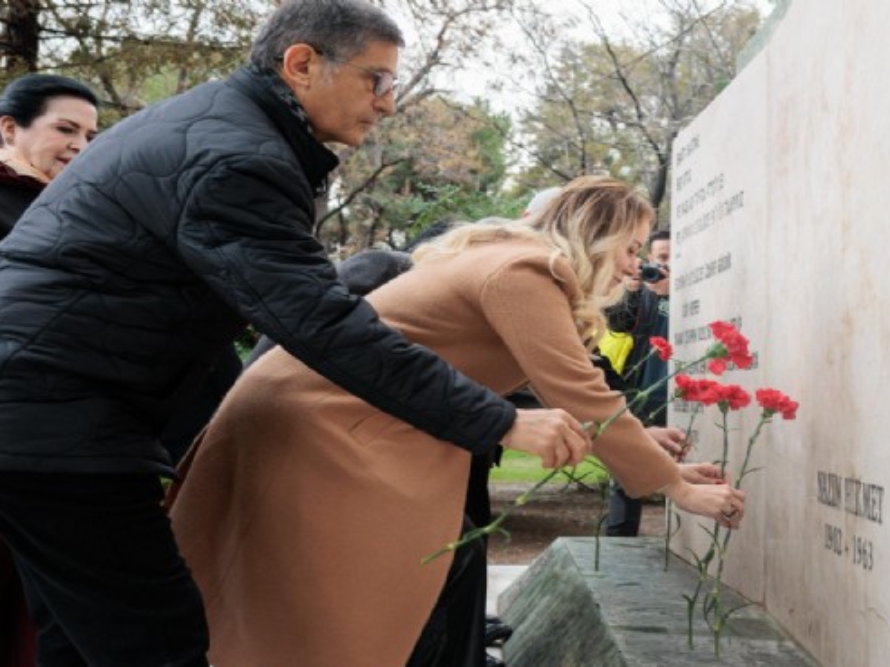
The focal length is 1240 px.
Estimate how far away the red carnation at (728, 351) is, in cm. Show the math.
Endpoints: (719, 320), (719, 375)
Actual span ≈ 11.8 cm
Span in pixels = 375 − 320 = 55 px
Depth = focal length × actual span / span in pixels = 1240 × 11.8 / 55 = 266.0 cm
